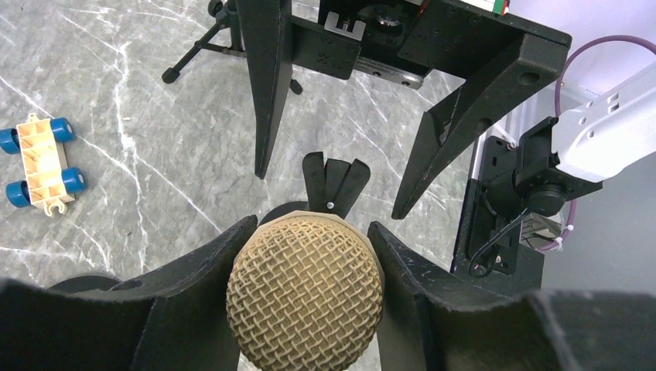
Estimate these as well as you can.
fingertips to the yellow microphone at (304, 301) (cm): 6
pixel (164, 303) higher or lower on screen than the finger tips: lower
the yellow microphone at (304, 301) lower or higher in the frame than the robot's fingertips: lower
